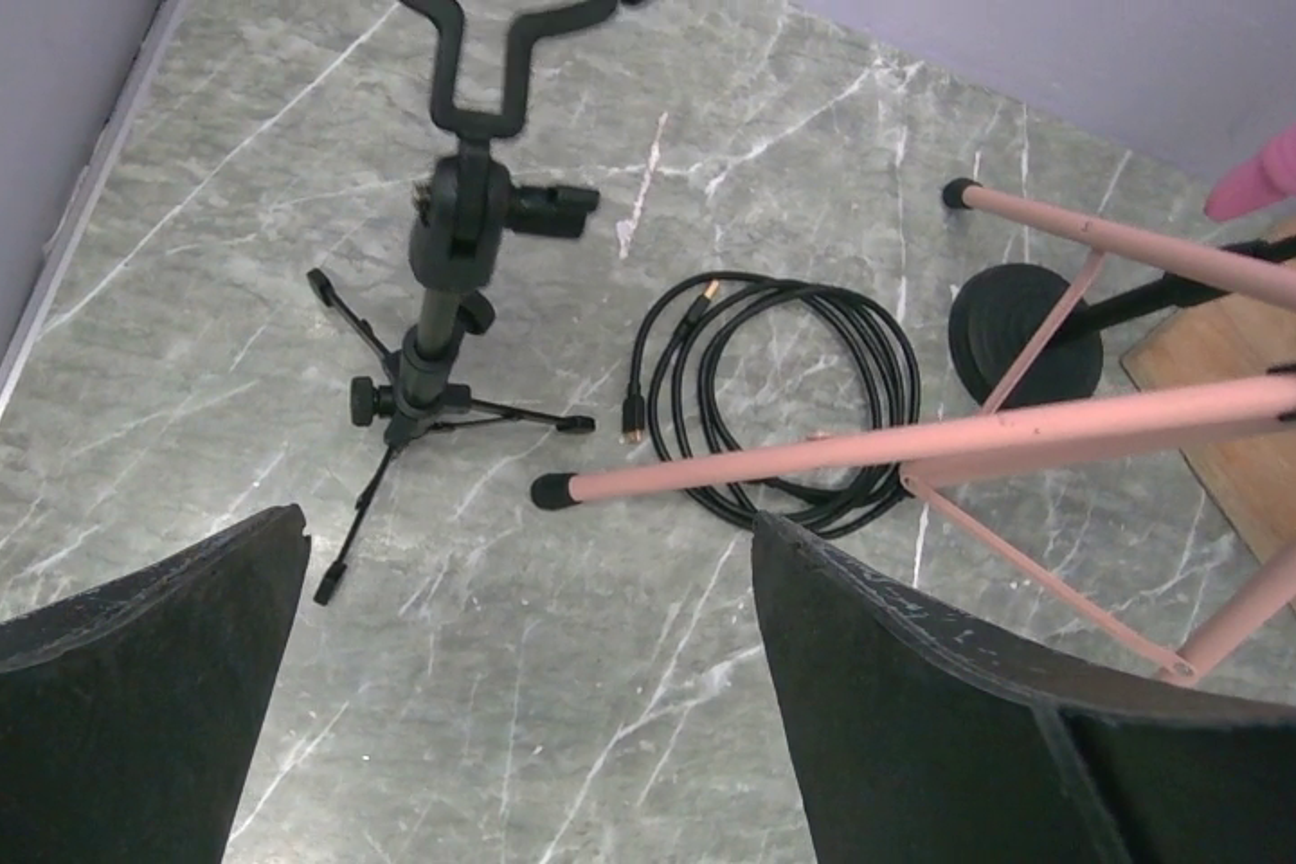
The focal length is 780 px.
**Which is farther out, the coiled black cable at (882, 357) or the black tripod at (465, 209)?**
The coiled black cable.

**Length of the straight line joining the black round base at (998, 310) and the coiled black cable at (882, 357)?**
0.090 m.

